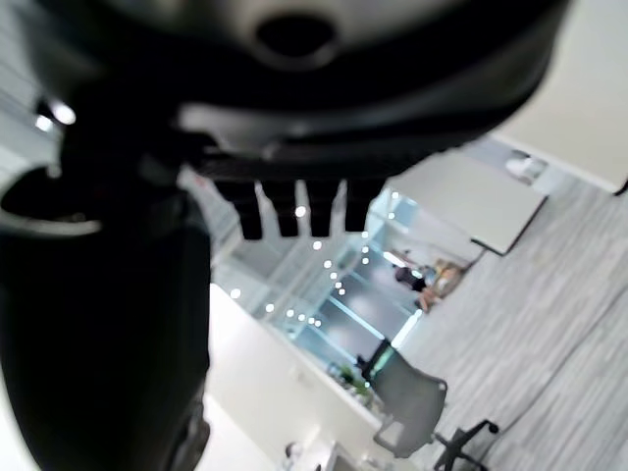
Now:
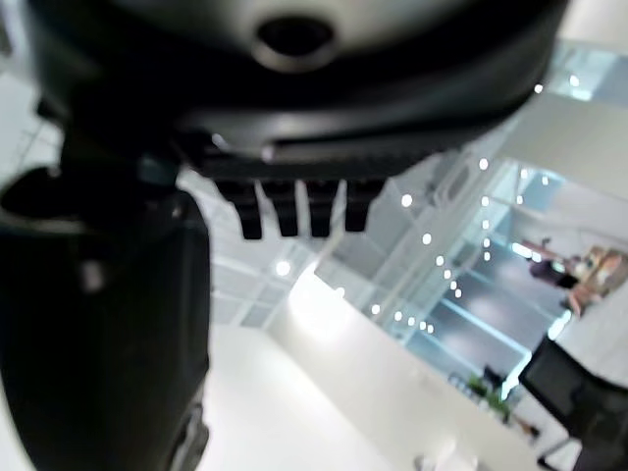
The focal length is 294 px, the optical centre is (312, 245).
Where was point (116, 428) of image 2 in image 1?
[124, 464]
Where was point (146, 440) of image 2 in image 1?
on the gripper
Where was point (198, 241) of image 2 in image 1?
on the gripper
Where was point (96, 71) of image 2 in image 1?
on the gripper
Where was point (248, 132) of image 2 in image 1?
on the gripper
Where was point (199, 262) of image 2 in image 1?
on the gripper
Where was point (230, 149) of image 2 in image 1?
on the gripper
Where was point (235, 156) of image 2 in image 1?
on the gripper
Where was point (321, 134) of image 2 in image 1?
on the gripper
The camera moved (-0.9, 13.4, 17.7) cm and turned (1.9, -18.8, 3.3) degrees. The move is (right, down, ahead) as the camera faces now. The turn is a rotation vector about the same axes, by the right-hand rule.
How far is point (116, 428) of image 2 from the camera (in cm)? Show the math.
In image 1: (124, 464)
Lens distortion: small
Without the rotation = (124, 464) rotated by (-1.9, 18.8, -3.3) degrees = (248, 457)
Parallax in x = 248 - 116 = 132 px
Pixels from centre = 248 - 312 = -64 px
Depth = (focal length * move right - pixels from centre * move ahead) / parallax = (294 * (-0.9) - (-64) * 17.7) / 132 = (-264.6 - (-1132.8)) / 132 = 868.2 / 132 = 6.6 cm
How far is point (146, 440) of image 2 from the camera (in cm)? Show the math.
In image 1: it moves with the camera, so can't triangulate
Estimated depth ≈ 7.2 cm
